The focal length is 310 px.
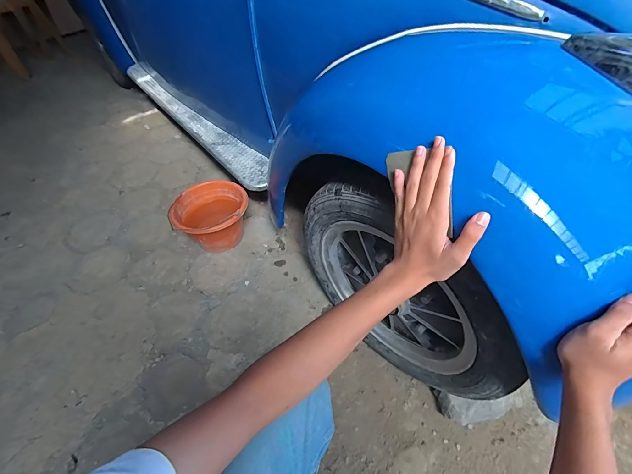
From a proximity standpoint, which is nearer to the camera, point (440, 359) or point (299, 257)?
point (440, 359)

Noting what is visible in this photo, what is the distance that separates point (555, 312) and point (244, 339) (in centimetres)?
72.8

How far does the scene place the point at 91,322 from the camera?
0.932m

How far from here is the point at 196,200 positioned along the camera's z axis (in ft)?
3.494

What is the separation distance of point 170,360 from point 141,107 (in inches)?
60.96

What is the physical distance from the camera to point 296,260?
1.061m

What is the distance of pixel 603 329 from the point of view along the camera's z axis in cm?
33.5

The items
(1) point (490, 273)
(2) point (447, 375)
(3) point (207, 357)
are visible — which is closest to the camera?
(1) point (490, 273)

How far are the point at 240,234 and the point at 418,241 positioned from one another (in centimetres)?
79.8

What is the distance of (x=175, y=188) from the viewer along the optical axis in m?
1.298

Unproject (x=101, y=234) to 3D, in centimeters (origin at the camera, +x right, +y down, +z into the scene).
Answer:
(-80.9, -0.9, 117.6)

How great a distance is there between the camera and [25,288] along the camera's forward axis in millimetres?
1041

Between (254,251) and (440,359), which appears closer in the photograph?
(440,359)

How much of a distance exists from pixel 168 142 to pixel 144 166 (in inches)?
7.30

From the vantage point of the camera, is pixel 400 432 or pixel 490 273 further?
pixel 400 432

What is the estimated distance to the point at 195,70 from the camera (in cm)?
131.4

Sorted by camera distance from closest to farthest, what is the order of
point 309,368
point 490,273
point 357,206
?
point 309,368, point 490,273, point 357,206

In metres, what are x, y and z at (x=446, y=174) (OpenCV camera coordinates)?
(0.157, -0.075, 0.377)

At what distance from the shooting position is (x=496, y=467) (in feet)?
2.365

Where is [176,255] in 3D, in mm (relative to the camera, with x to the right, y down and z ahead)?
(-482, 64, 1079)

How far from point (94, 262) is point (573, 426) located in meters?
1.306

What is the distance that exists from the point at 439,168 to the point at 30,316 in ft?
4.016

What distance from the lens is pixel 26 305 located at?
1003mm
